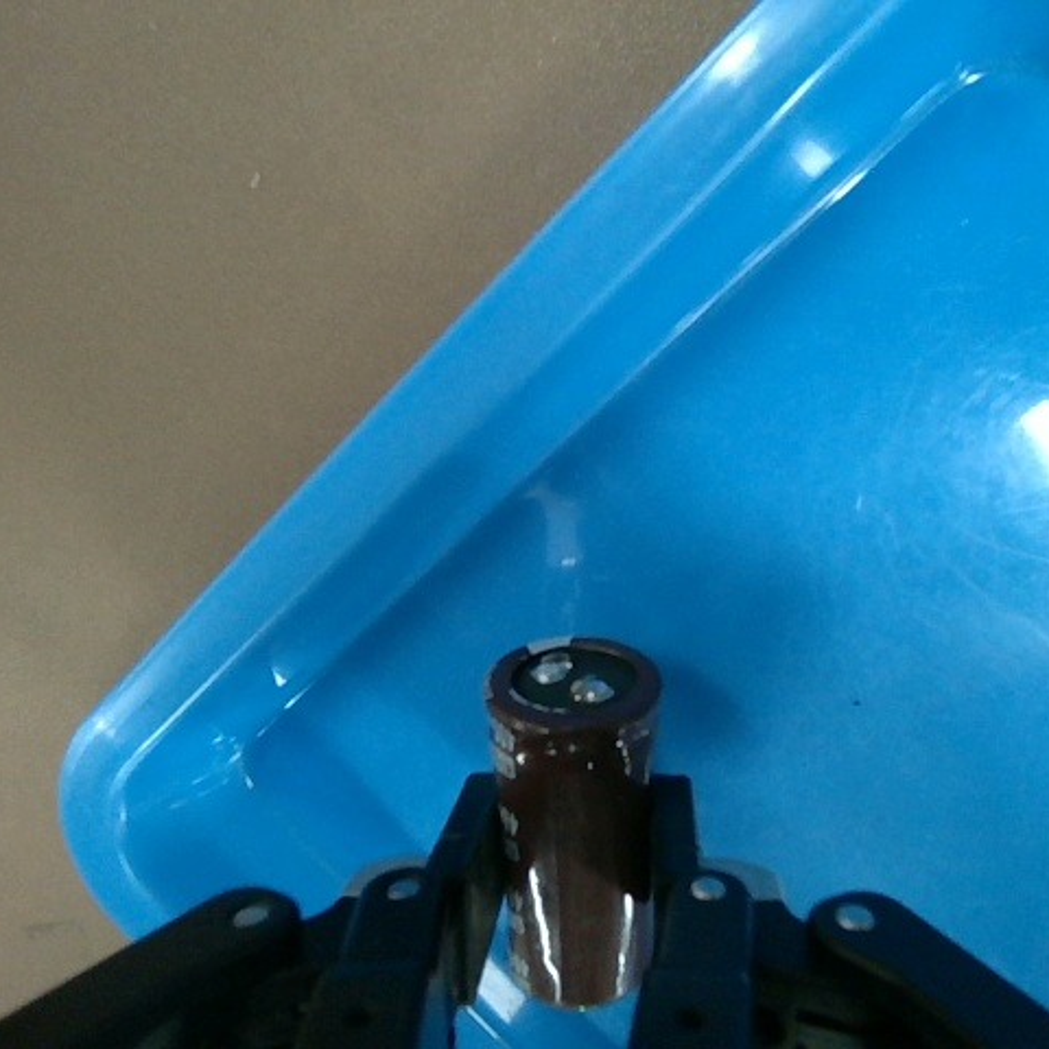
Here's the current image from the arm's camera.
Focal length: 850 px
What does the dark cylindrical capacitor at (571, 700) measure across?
2.4 cm
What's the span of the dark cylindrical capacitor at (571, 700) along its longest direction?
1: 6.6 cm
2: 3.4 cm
1
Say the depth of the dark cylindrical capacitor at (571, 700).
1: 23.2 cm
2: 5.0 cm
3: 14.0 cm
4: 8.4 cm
3
